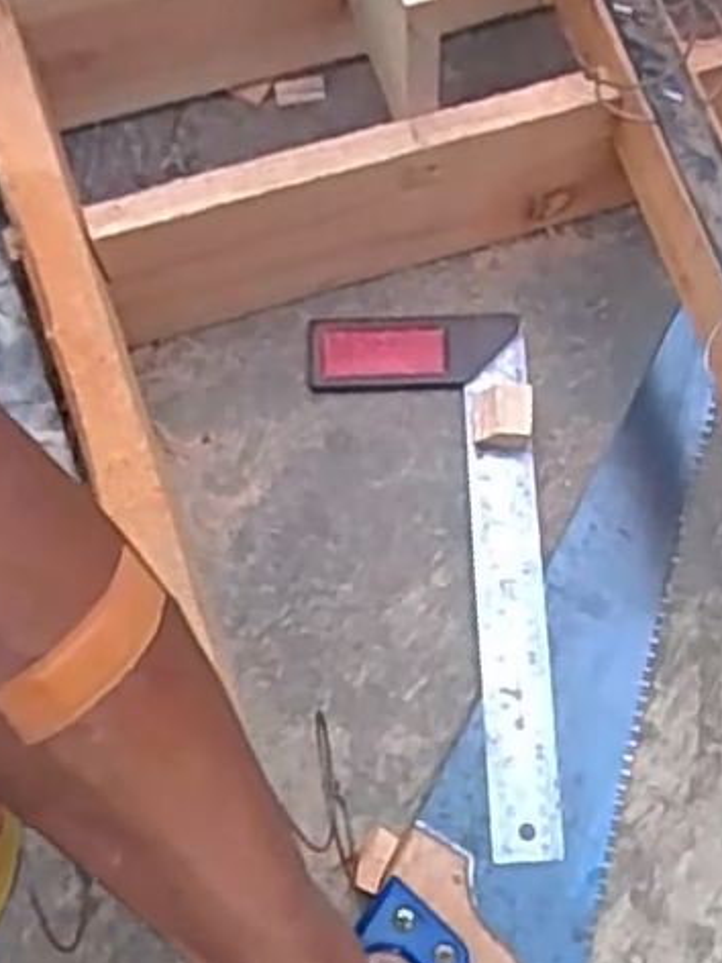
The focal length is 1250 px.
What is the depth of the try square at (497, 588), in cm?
67.6
